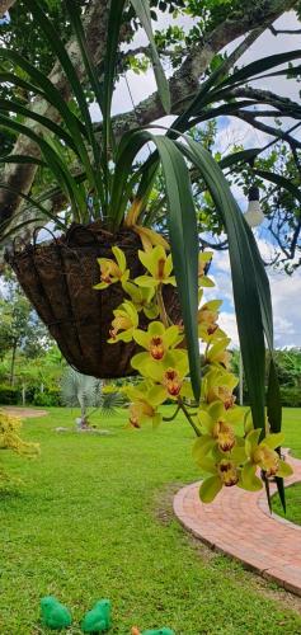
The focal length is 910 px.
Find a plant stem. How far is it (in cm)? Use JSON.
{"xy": [161, 307], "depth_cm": 144.5}
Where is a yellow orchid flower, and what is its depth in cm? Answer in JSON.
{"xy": [263, 459], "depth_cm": 120.7}
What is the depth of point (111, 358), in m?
1.850
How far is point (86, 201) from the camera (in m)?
1.889
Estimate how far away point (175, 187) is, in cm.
117.2
